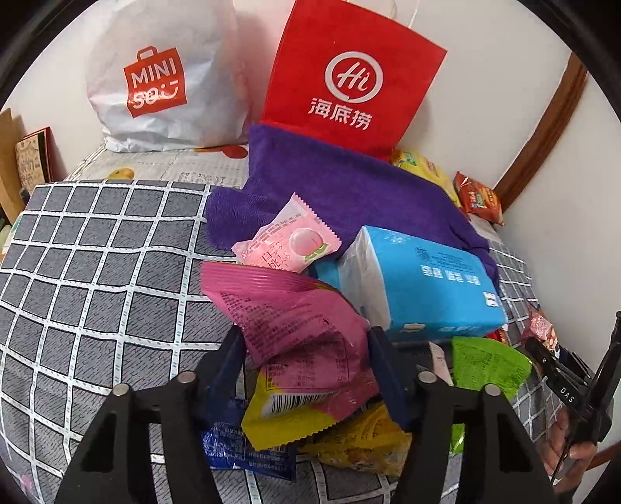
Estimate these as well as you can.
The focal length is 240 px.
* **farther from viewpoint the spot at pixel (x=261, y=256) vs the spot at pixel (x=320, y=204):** The spot at pixel (x=320, y=204).
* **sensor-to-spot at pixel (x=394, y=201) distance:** 33.2 cm.
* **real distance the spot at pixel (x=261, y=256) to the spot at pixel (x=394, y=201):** 25.2 cm.
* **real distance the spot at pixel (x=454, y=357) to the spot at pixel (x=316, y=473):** 12.1 cm.
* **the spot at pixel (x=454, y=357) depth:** 13.9 cm.
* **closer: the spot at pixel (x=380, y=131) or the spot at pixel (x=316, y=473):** The spot at pixel (x=316, y=473).
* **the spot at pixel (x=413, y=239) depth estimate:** 18.2 cm.
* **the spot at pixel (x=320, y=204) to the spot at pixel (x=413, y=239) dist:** 12.5 cm.
